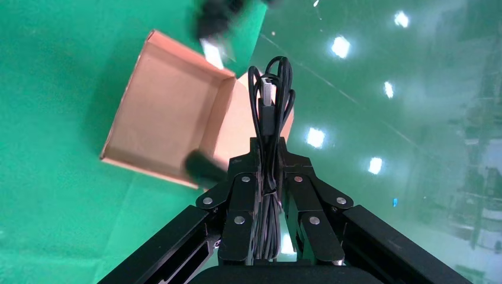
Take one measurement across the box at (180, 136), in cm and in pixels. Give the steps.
Physical span ≈ 24.6 cm
Endpoints: (164, 179), (209, 64)
Span in the image = √((209 - 164)² + (179 - 64)²) = 123 px
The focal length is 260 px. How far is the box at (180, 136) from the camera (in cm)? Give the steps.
Depth = focal length × physical span / span in the image = 260 × 24.6 / 123 = 52.0 cm
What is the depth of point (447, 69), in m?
1.263
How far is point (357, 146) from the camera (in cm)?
86.1
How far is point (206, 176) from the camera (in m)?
0.544
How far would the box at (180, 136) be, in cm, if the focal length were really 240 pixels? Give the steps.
Depth = focal length × physical span / span in the image = 240 × 24.6 / 123 = 48.0 cm
